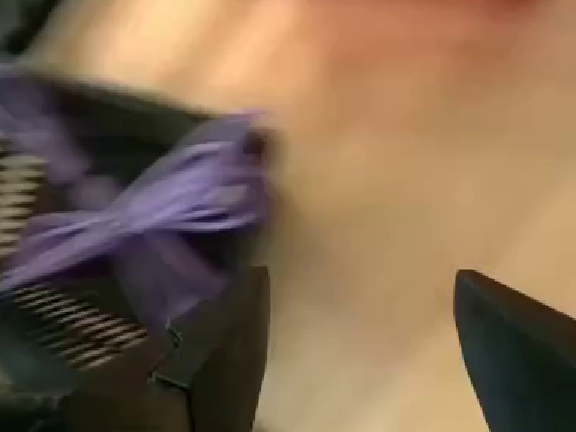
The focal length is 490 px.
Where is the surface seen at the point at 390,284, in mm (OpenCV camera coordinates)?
(46, 30, 214)

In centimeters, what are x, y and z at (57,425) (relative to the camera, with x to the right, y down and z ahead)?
(-1.7, 1.5, 3.6)

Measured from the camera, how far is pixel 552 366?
66 mm

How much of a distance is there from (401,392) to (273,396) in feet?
0.191

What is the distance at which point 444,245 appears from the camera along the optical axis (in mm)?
209

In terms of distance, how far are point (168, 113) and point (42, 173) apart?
8.9 cm

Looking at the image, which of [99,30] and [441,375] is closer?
[441,375]

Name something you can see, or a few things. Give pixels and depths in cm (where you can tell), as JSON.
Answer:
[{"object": "limp purple cable", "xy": [143, 218]}, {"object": "black basket", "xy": [14, 240], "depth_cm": 25.2}]

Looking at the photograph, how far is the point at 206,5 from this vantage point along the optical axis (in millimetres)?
252

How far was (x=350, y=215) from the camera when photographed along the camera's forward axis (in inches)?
8.74

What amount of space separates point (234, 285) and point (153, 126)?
0.137 meters

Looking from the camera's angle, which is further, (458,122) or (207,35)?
(207,35)

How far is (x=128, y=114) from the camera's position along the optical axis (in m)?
0.216

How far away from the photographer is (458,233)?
0.208 meters

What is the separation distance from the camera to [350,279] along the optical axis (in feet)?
0.719

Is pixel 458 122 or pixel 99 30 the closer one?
pixel 458 122

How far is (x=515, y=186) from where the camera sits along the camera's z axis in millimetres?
203

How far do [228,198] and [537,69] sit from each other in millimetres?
144
